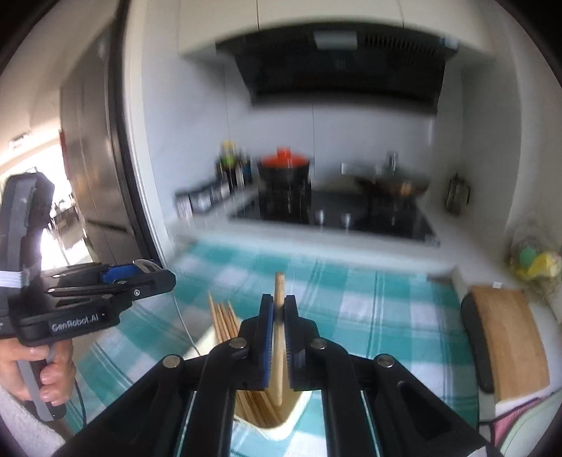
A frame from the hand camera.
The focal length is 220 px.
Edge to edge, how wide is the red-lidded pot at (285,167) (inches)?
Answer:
about 8 in
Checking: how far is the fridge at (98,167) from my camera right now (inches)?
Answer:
about 28 in
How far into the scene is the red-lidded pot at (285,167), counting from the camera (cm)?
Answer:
about 76 cm
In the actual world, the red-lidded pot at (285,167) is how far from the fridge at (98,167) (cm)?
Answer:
about 89 cm
